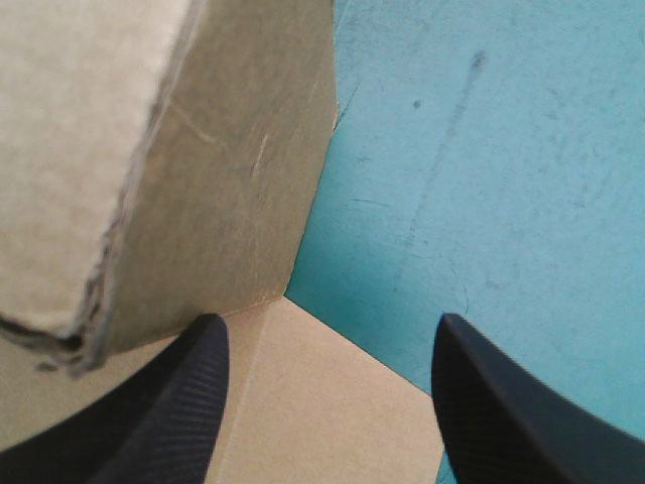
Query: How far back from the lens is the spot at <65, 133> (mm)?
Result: Looks like 73 mm.
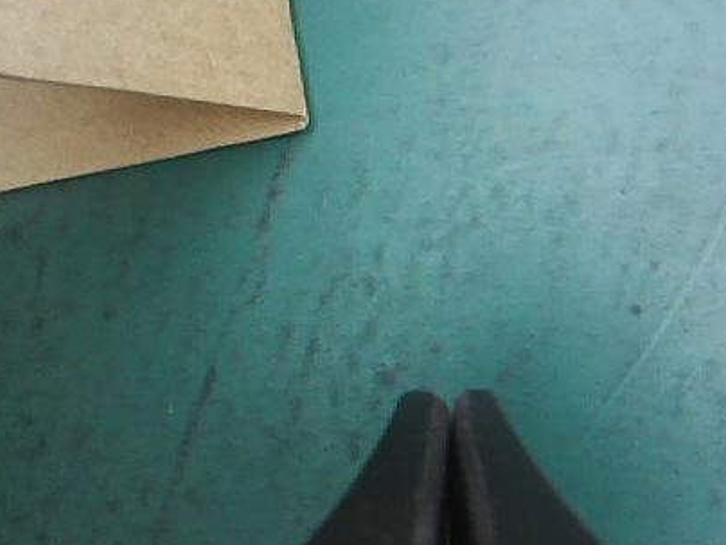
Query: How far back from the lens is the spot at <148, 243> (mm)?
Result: Looks like 194 mm.
